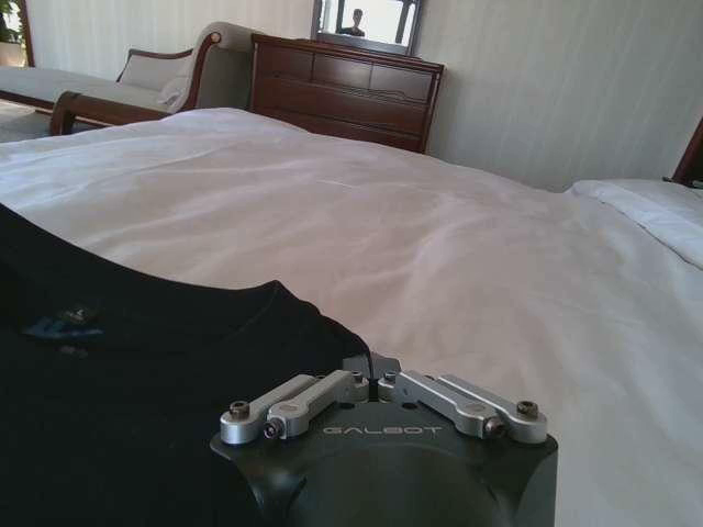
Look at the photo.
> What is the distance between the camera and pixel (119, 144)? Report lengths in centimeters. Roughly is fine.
70
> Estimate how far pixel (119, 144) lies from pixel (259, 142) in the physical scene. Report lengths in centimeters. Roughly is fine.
25
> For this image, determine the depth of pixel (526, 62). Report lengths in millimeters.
2600
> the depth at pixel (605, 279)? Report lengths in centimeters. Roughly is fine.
50
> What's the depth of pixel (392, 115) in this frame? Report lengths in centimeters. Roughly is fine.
246
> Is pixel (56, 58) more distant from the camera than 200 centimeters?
Yes
